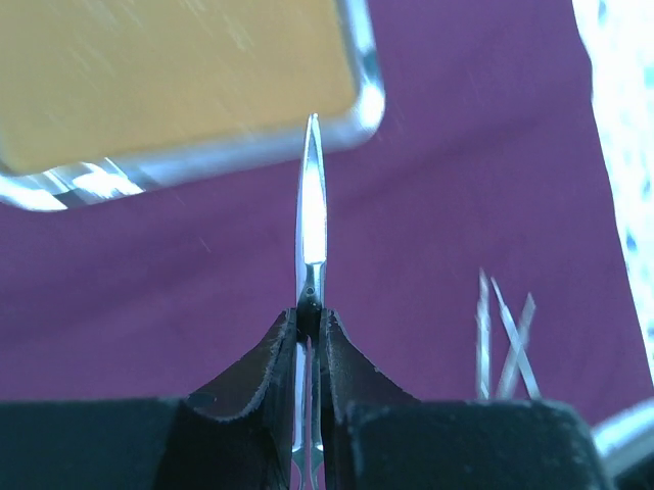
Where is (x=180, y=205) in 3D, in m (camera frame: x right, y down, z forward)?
(-0.101, -0.028, 0.262)

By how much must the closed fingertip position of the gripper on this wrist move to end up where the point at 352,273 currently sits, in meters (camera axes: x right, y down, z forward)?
(0.022, -0.006, 0.152)

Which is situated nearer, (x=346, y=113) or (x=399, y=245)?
(x=346, y=113)

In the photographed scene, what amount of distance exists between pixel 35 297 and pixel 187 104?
15.3 cm

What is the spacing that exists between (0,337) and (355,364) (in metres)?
0.256

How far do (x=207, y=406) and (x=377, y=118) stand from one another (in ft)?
0.843

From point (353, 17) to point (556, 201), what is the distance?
9.08 inches

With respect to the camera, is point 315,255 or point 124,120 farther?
point 124,120

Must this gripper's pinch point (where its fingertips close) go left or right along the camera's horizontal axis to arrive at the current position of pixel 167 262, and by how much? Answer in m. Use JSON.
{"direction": "left", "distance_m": 0.102}

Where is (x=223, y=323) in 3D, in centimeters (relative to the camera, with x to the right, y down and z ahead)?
(-7.7, 5.2, 27.6)

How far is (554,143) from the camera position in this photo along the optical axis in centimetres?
34.3

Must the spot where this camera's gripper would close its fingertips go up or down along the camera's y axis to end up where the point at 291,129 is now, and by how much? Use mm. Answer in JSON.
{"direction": "up", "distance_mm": 107}

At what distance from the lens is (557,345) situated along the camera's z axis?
1.191 ft

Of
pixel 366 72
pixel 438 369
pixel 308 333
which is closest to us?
pixel 308 333

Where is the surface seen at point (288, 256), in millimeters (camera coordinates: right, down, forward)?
(-32, 6, 284)

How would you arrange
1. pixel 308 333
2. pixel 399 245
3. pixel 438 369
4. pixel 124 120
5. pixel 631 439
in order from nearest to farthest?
pixel 308 333, pixel 124 120, pixel 399 245, pixel 438 369, pixel 631 439

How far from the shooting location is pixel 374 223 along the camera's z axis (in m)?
0.301

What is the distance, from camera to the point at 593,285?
369 mm

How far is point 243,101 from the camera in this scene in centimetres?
26.6

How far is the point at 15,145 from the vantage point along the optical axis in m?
0.232

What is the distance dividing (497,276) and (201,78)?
0.274 meters

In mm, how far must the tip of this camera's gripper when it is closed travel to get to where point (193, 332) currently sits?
154

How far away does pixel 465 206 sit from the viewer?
0.323 metres

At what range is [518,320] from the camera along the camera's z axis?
348mm

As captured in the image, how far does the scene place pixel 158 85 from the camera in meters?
0.251
